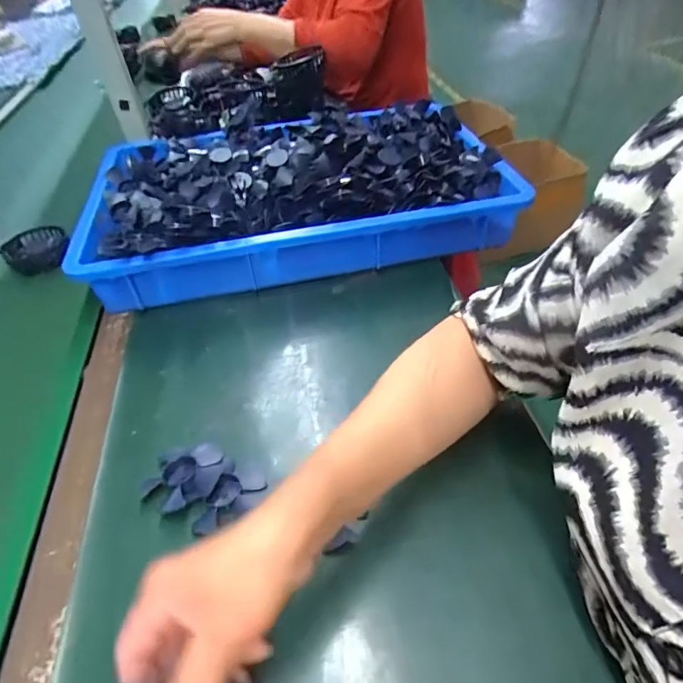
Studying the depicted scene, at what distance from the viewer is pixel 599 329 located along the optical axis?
235 mm

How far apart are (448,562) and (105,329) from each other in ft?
1.485

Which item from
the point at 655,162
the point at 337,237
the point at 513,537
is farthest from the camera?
the point at 337,237

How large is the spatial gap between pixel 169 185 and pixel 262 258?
215 mm

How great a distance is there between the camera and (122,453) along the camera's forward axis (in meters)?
0.448

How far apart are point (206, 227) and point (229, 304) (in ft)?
0.323

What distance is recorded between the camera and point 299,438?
1.511 ft

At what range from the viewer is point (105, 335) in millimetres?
564

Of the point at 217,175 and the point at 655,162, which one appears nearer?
the point at 655,162

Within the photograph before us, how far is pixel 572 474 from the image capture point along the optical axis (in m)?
0.266

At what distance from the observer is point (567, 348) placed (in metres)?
0.307

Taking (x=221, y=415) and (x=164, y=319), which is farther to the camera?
(x=164, y=319)

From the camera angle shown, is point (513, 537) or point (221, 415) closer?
point (513, 537)

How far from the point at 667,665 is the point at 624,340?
146mm

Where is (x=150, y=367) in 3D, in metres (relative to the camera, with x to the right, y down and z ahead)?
(-0.211, 0.029, 0.529)

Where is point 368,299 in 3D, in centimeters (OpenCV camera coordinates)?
(3.4, -5.3, 60.6)

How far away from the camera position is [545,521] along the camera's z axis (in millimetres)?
371

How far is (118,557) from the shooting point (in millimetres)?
365

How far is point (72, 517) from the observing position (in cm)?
40.6

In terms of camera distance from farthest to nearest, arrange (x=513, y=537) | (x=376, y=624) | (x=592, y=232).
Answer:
(x=513, y=537)
(x=376, y=624)
(x=592, y=232)

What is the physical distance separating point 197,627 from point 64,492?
0.759 ft

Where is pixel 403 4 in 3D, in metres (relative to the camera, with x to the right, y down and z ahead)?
(0.121, -0.653, 0.932)

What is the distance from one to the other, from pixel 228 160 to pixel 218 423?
385 millimetres
